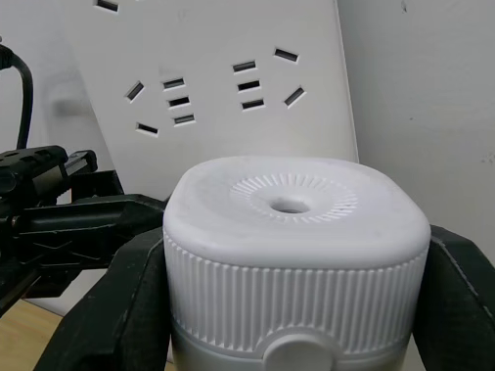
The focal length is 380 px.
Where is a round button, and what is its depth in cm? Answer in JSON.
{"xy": [298, 360], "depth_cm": 6.9}
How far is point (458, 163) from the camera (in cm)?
16.7
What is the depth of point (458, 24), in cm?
14.3
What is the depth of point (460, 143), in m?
0.16
